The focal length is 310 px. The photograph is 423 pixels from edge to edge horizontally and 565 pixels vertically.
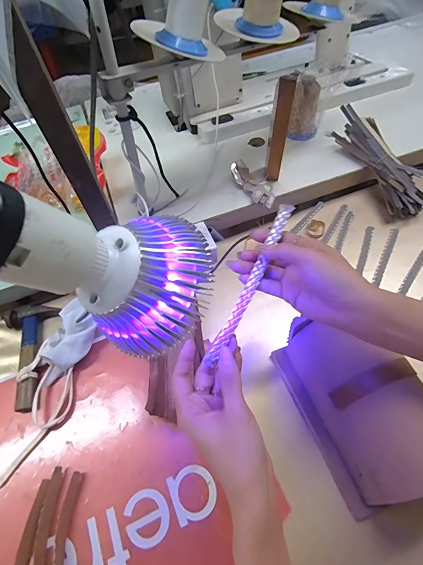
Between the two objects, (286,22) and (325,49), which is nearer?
(286,22)

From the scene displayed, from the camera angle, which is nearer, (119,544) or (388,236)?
(119,544)

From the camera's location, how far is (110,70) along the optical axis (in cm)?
39.5

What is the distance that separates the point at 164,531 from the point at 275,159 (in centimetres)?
57.9

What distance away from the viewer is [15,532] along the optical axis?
0.37 meters

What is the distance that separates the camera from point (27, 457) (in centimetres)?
40.7

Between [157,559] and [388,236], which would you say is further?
[388,236]

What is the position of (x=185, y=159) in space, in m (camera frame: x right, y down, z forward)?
(-0.055, -0.263, 0.666)

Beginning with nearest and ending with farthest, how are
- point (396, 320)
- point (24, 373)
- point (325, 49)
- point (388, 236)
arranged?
point (396, 320) → point (24, 373) → point (388, 236) → point (325, 49)

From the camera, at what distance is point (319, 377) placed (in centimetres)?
39.0

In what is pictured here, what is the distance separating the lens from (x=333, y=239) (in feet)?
1.86

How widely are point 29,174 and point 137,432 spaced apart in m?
0.51

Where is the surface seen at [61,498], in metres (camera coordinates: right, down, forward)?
(-0.180, 0.258, 0.374)

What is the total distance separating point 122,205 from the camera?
59.8 centimetres

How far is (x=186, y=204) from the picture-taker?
0.59m

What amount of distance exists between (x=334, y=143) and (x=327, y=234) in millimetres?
216

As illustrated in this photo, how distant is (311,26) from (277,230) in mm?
426

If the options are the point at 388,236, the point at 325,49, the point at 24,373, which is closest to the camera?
the point at 24,373

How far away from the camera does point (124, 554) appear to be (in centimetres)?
34.9

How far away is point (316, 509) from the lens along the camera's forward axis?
362 mm

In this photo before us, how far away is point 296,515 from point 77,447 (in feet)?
0.92

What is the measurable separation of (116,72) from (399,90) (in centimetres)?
70.3

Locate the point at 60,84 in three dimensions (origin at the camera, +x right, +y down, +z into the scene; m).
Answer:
(-0.490, -0.644, 1.015)
